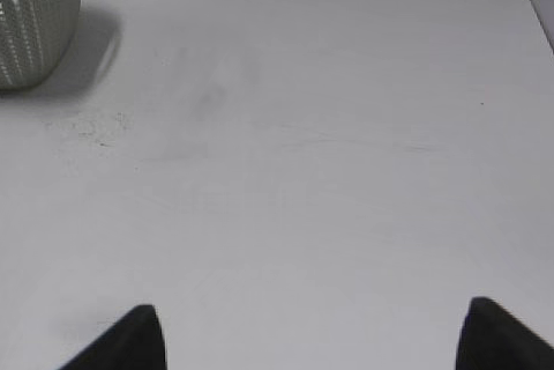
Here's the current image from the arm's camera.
side offset from the jaws to the basket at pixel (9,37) (mm) = 212 left
the basket depth along approach from the jaw tips (mm) = 334
Image vertical correction to aim the gripper at the basket = up
